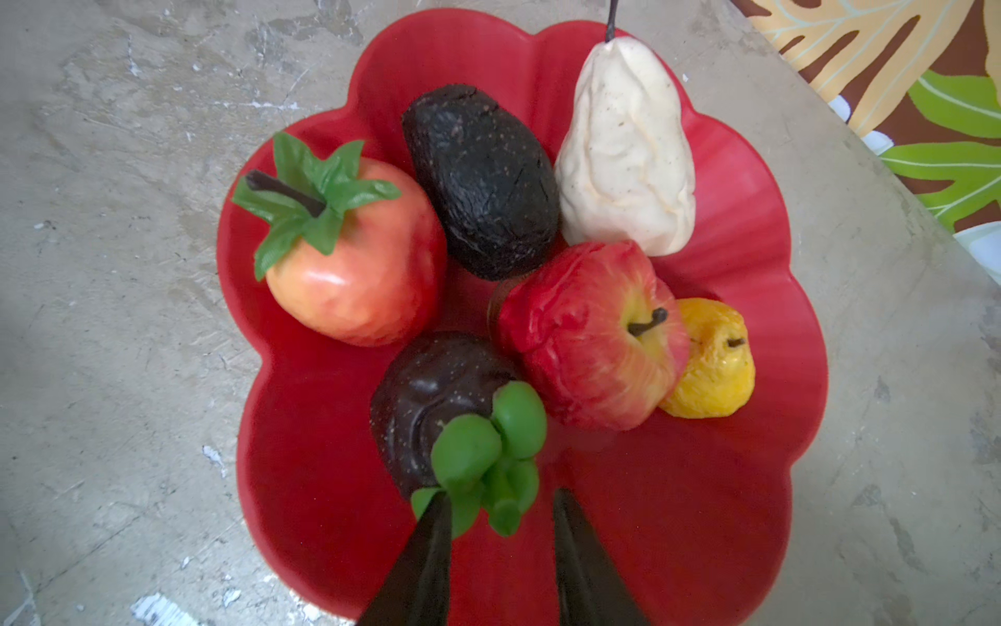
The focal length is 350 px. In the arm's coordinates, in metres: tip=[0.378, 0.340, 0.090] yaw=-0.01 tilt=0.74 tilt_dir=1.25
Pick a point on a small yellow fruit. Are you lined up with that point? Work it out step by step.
Small yellow fruit: pixel (714, 389)
Where the gripper would land if it went straight down: (484, 499)
Error right in the image ≈ 0.105 m
Error up in the image ≈ 0.031 m
Image right, in the arm's axes = (cos(yaw), sin(yaw)) = (cos(-0.01), sin(-0.01)) = (1.000, -0.010)
Image up, in the arm's axes = (-sin(yaw), cos(yaw)) = (0.010, 1.000)
Move = error right × image right + error up × image up = 0.105 × (1.000, -0.010) + 0.031 × (0.010, 1.000) = (0.105, 0.030) m
Goal = tip + move = (0.378, 0.340) + (0.105, 0.030) = (0.483, 0.370) m
Distance to move = √(0.105² + 0.030²) = 0.109 m
Lined up (within 0.02 m)? 0.109 ≥ 0.02, so no
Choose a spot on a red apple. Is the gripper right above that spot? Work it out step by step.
Red apple: pixel (592, 335)
Where the gripper would land if it went straight down: (484, 499)
Error right in the image ≈ 0.034 m
Error up in the image ≈ 0.046 m
Image right, in the arm's axes = (cos(yaw), sin(yaw)) = (cos(-0.01), sin(-0.01)) = (1.000, -0.010)
Image up, in the arm's axes = (-sin(yaw), cos(yaw)) = (0.010, 1.000)
Move = error right × image right + error up × image up = 0.034 × (1.000, -0.010) + 0.046 × (0.010, 1.000) = (0.034, 0.046) m
Goal = tip + move = (0.378, 0.340) + (0.034, 0.046) = (0.412, 0.386) m
Distance to move = √(0.034² + 0.046²) = 0.057 m
Lined up (within 0.02 m)? 0.057 ≥ 0.02, so no
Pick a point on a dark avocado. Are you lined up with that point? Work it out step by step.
Dark avocado: pixel (481, 161)
Where the gripper would land if it went straight down: (484, 499)
Error right in the image ≈ -0.002 m
Error up in the image ≈ 0.109 m
Image right, in the arm's axes = (cos(yaw), sin(yaw)) = (cos(-0.01), sin(-0.01)) = (1.000, -0.010)
Image up, in the arm's axes = (-sin(yaw), cos(yaw)) = (0.010, 1.000)
Move = error right × image right + error up × image up = -0.002 × (1.000, -0.010) + 0.109 × (0.010, 1.000) = (-0.001, 0.109) m
Goal = tip + move = (0.378, 0.340) + (-0.001, 0.109) = (0.377, 0.449) m
Distance to move = √((-0.001)² + 0.109²) = 0.109 m
Lined up (within 0.02 m)? 0.109 ≥ 0.02, so no
